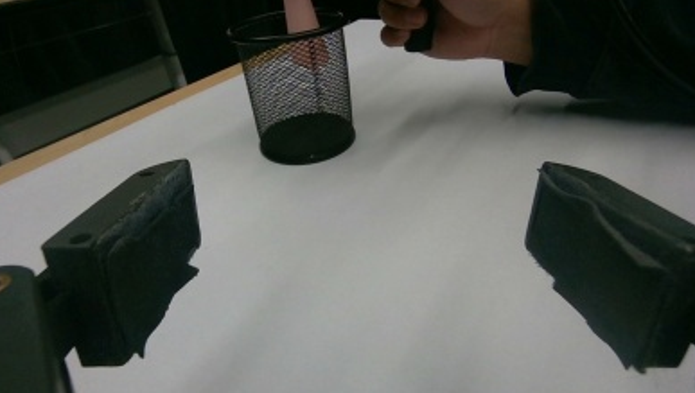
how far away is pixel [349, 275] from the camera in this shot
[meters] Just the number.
0.210

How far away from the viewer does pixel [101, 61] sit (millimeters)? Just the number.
1570

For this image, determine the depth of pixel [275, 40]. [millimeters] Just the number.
255

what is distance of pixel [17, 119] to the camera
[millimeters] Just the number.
1382

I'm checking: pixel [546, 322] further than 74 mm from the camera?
yes

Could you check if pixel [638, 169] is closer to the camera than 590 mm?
yes

